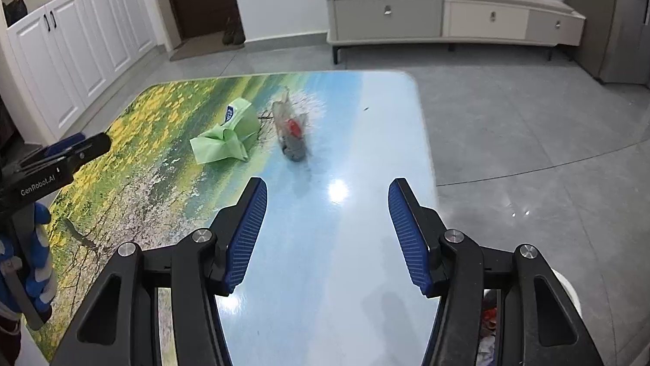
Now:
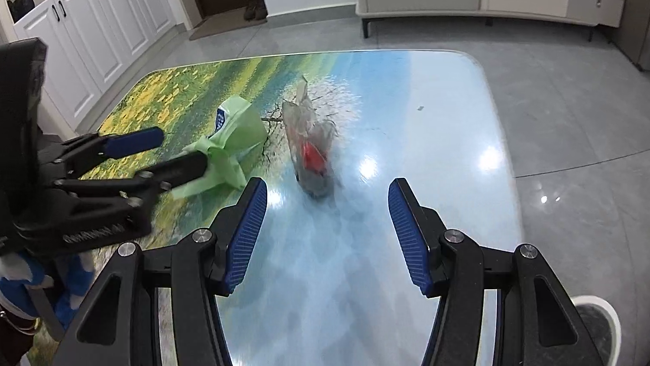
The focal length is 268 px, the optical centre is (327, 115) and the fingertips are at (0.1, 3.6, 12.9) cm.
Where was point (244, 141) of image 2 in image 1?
[246, 131]
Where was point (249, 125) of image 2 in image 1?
[249, 119]
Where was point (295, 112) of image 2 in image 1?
[282, 109]
